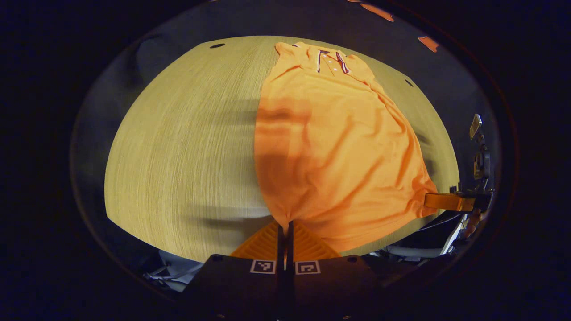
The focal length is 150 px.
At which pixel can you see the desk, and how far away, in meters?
(179, 151), 0.157 meters

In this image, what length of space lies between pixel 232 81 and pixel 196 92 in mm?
73

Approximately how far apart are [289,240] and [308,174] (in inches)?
3.46

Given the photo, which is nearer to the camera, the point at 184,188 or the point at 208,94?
the point at 184,188

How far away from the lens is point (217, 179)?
153mm

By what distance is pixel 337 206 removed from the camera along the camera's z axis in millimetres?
155

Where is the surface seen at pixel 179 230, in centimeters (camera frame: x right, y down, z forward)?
(-13.5, 9.7, 12.5)

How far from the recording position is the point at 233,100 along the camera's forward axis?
191 millimetres

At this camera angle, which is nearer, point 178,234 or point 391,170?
point 178,234

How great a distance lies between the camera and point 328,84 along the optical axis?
22.2 cm

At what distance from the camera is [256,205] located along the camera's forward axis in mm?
149

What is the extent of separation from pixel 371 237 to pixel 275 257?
0.516 feet

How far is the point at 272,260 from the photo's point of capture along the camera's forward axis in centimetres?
7.5

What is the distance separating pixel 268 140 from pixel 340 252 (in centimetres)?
19.4

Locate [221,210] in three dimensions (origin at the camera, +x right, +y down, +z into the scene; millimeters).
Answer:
(-72, 61, 142)

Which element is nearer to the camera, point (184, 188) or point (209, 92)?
point (184, 188)

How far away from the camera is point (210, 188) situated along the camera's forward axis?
14.8cm

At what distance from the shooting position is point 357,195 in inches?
6.34
